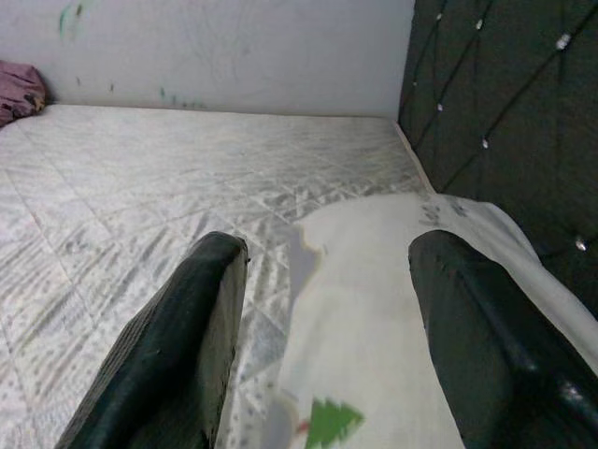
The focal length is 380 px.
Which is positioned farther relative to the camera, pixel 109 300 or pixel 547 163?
pixel 109 300

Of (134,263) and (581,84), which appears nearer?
(581,84)

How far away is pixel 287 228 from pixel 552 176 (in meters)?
0.437

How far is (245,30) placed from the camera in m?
1.217

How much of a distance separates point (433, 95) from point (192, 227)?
64.1cm

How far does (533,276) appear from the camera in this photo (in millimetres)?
380

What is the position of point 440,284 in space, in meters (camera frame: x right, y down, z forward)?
(0.032, 0.015, 0.086)

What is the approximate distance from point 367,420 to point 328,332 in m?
0.092

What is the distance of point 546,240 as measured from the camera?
469 millimetres

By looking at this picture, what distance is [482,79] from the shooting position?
65.5 cm

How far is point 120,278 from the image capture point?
606mm

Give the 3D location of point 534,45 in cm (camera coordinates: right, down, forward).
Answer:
(31.8, -23.5, 50.9)

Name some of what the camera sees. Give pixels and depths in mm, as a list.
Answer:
- pillow [373,318]: 343 mm

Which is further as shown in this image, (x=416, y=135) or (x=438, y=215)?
(x=416, y=135)

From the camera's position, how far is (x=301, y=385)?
0.328 meters

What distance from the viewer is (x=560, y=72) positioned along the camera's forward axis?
0.455m

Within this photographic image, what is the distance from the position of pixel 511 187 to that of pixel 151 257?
0.581m

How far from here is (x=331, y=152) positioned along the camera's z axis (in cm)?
104.0
